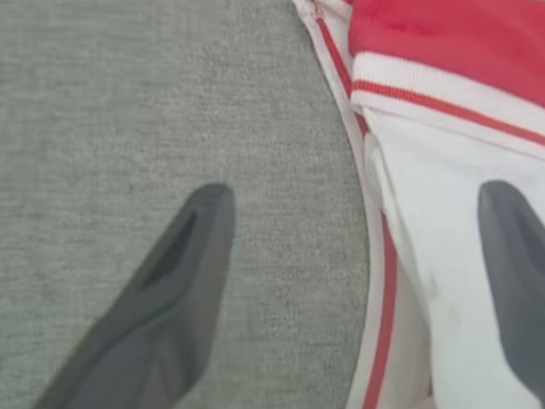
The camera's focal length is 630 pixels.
Distance of the point at [105, 385] from the lens? -> about 2.8 inches
Can you measure the point at [0, 302] to the point at [105, 385]? -> about 4.2 inches
Along the viewing direction, how far away is the point at [0, 302]? -> about 6.6 inches
Give me the depth of the point at [254, 247]. -> about 7.1 inches
I'd like the distance from the camera to the point at [544, 141]. -> about 7.8 inches
